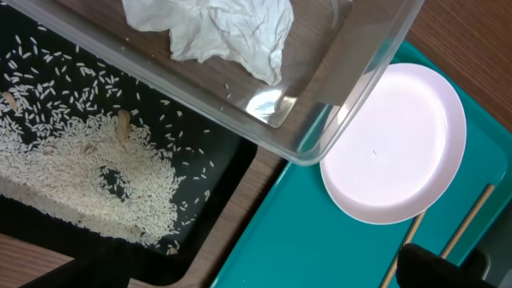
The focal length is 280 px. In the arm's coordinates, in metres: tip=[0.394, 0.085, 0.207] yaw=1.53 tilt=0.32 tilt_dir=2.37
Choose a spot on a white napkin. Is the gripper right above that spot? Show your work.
White napkin: pixel (234, 29)
Going straight down, the gripper lands at: (221, 145)
Offset right in the image ~ 0.014 m
Offset up in the image ~ 0.113 m
Image right, in the arm's axes = (cos(yaw), sin(yaw)) = (cos(1.53), sin(1.53)) = (0.041, 0.999)
Image up, in the arm's axes = (-sin(yaw), cos(yaw)) = (-0.999, 0.041)
Move = offset right * image right + offset up * image up = 0.014 * (0.041, 0.999) + 0.113 * (-0.999, 0.041) = (-0.112, 0.019) m
Goal = tip + move = (0.394, 0.085) + (-0.112, 0.019) = (0.282, 0.104) m
Distance to move = sqrt((-0.112)**2 + 0.019**2) = 0.114 m
Lined up (within 0.02 m)? 0.114 >= 0.02, so no
